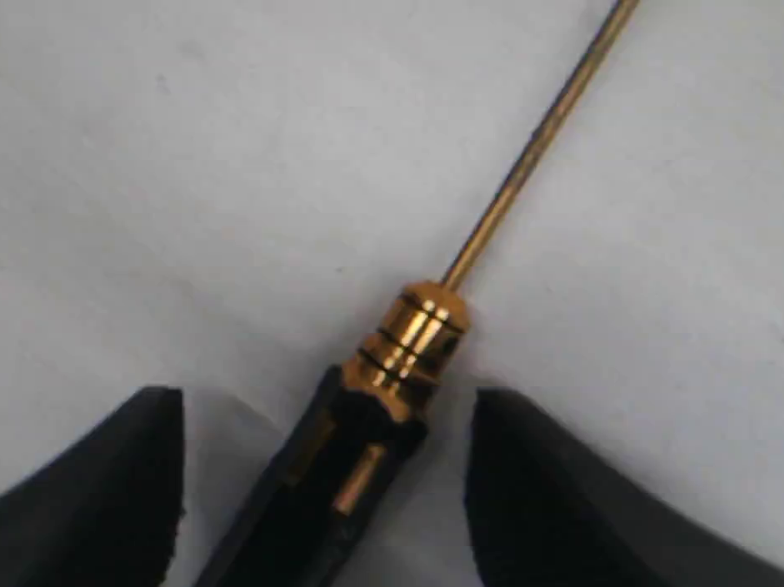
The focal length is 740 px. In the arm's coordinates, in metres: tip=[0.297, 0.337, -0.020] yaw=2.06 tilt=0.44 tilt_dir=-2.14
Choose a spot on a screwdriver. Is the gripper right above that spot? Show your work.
Screwdriver: at (401, 350)
Spot straight below the gripper: (329, 444)
Error right in the image ~ 0.012 m
Error up in the image ~ 0.016 m
Image right, in the arm's axes = (cos(yaw), sin(yaw)) = (cos(2.06), sin(2.06)) = (-0.470, 0.883)
Image up, in the arm's axes = (-sin(yaw), cos(yaw)) = (-0.883, -0.470)
Move = error right * image right + error up * image up = 0.012 * (-0.470, 0.883) + 0.016 * (-0.883, -0.470) = (-0.020, 0.003) m
New position = tip + move = (0.297, 0.337) + (-0.020, 0.003) = (0.277, 0.340) m
Length of the move = sqrt((-0.020)**2 + 0.003**2) = 0.02022 m
Lined up (within 0.02 m)? 0.02022 >= 0.02, so no
